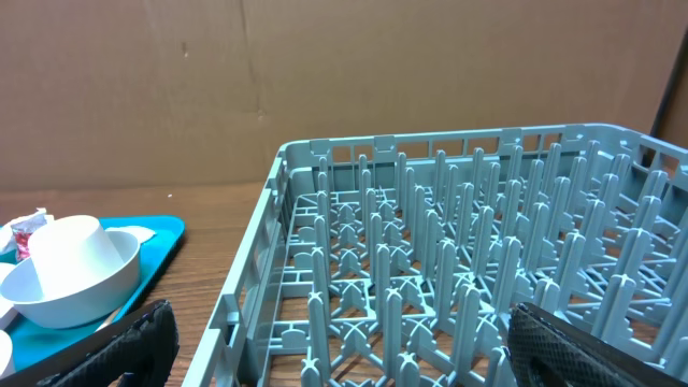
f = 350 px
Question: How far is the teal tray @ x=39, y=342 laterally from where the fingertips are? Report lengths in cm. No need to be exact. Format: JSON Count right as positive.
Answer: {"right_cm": -28}

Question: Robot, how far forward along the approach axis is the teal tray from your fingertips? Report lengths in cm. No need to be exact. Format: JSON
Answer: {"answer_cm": 16}

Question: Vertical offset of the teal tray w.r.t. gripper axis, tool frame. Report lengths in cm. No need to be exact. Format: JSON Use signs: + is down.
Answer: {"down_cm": 19}

